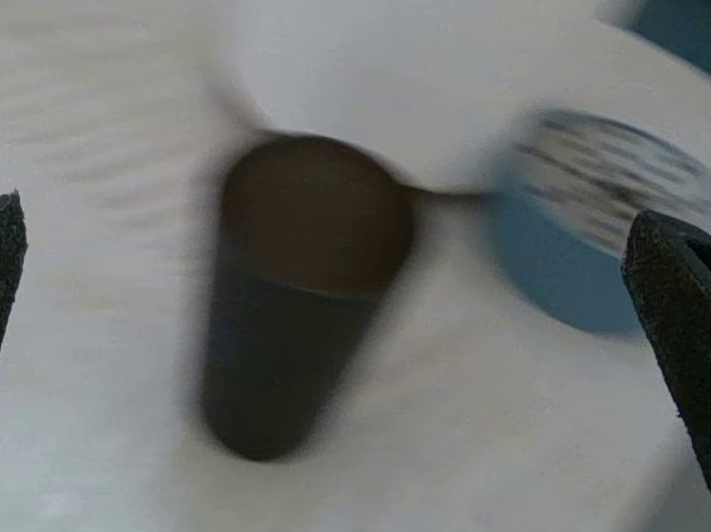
is the cup thinner than 1.5 inches across
True or false?
false
how long is the thing, the cup
Tell me briefly.
That's around 4.9 inches.
